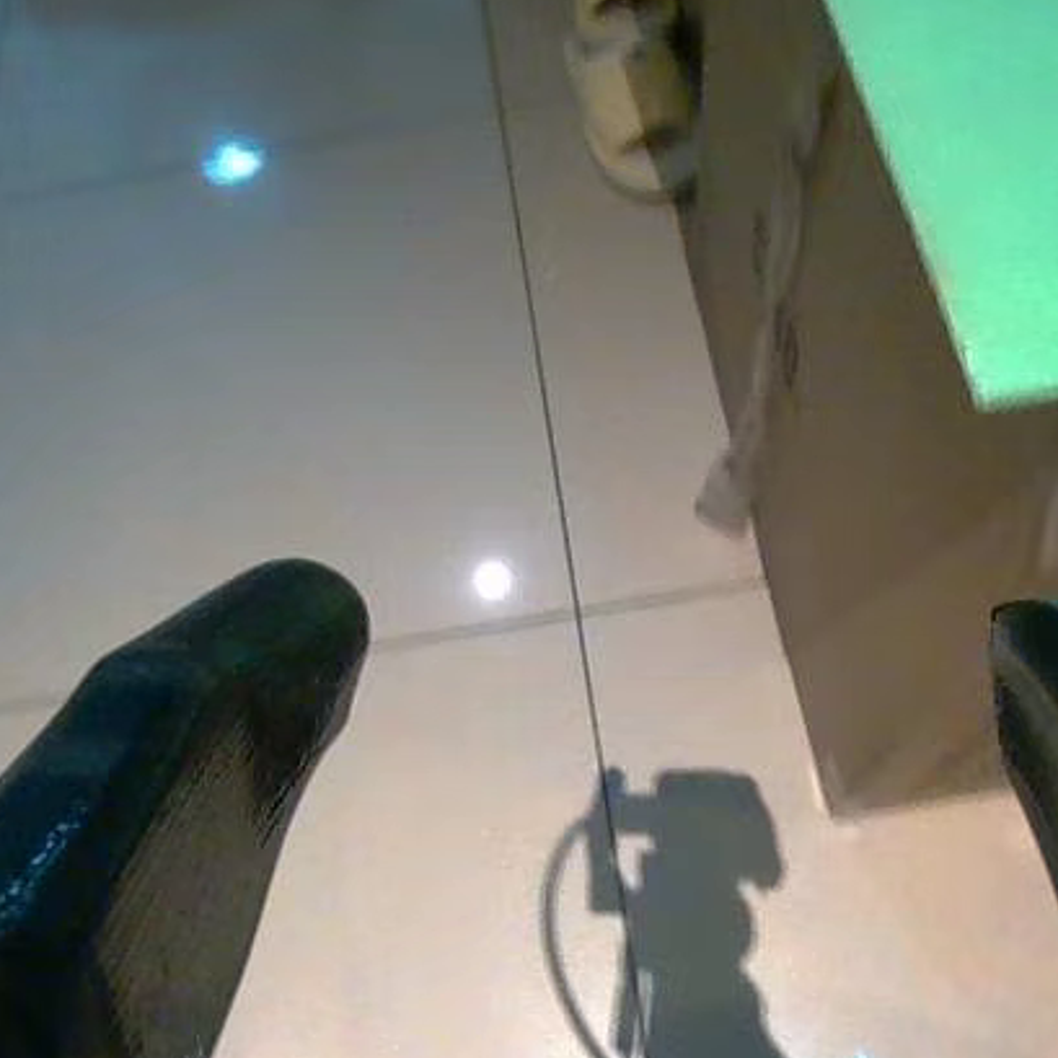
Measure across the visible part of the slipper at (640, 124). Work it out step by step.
Physical size: about 14.3 cm
Edges: (621, 45), (658, 198)
Apparent size = sqrt((658 - 621)^2 + (198 - 45)^2) = 157 px
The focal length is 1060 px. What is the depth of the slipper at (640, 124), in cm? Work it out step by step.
Depth = focal length * physical size / apparent size = 1060 * 14.3 / 157 = 96.5 cm
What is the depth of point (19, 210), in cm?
101.9
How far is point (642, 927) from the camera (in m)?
0.731
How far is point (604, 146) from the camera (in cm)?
95.8
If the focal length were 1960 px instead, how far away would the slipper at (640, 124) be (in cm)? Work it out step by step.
Depth = focal length * physical size / apparent size = 1960 * 14.3 / 157 = 178.5 cm
